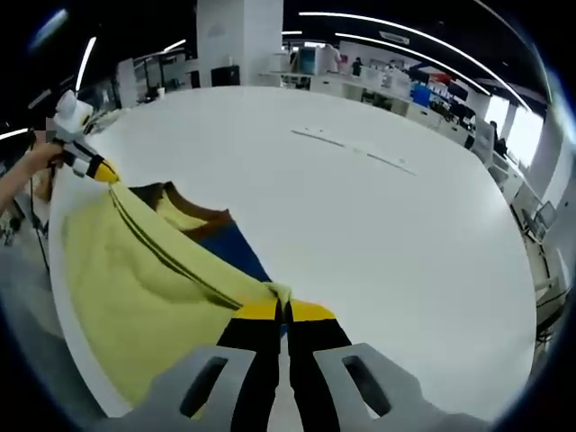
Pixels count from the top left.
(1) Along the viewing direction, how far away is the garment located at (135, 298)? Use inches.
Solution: 5.1 inches
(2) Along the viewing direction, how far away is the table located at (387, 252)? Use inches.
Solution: 7.5 inches
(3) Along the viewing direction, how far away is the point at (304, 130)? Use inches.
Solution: 16.4 inches
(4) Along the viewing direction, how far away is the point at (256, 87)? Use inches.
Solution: 35.5 inches
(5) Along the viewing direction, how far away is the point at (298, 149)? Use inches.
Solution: 13.5 inches
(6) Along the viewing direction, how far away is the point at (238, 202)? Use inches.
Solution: 9.4 inches
